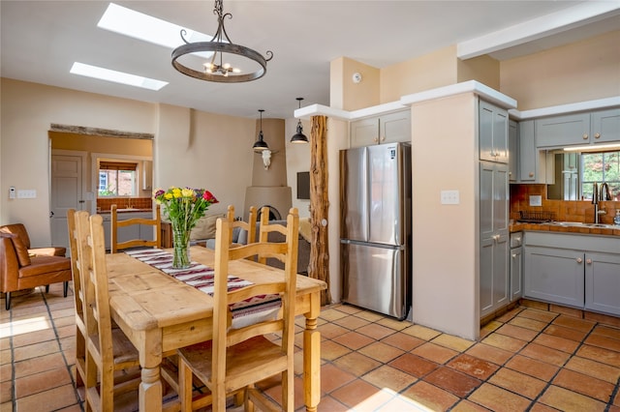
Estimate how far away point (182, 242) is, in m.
2.146
